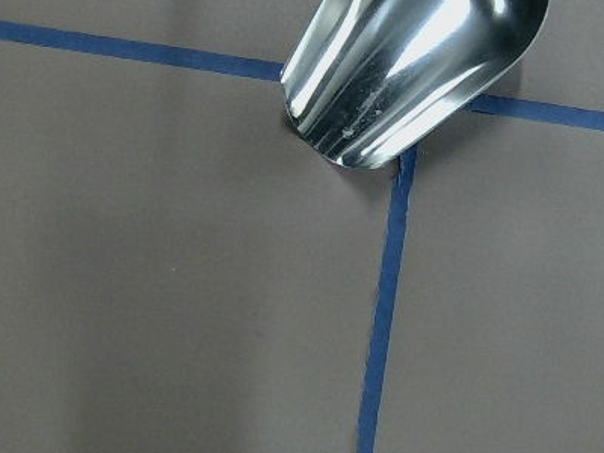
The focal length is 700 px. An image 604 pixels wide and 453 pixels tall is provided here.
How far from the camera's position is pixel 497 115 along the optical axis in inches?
14.39

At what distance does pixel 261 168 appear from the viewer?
1.215 ft

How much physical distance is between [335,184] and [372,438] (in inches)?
5.31

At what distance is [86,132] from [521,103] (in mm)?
230

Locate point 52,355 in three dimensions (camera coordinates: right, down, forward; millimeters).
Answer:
(-130, 67, 374)

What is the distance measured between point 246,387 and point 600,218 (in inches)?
8.17

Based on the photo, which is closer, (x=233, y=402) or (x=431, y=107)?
(x=431, y=107)

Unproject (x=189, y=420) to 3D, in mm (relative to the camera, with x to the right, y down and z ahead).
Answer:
(-58, 101, 371)

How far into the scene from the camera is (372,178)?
368 mm

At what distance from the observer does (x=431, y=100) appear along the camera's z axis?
34.6 cm

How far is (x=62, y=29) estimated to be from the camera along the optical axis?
37.5 centimetres

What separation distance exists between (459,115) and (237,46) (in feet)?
0.404

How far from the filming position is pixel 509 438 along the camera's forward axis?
14.32 inches

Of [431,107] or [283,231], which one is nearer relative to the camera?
[431,107]

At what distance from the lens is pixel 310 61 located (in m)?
0.354

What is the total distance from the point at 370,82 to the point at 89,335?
0.643ft

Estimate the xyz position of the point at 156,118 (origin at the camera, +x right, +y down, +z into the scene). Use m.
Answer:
(-0.076, -0.057, 0.373)

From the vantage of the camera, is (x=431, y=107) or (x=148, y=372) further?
(x=148, y=372)

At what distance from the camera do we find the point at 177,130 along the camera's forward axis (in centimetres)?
37.2

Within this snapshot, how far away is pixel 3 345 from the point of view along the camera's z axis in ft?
1.228

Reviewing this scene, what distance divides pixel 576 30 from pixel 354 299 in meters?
0.186
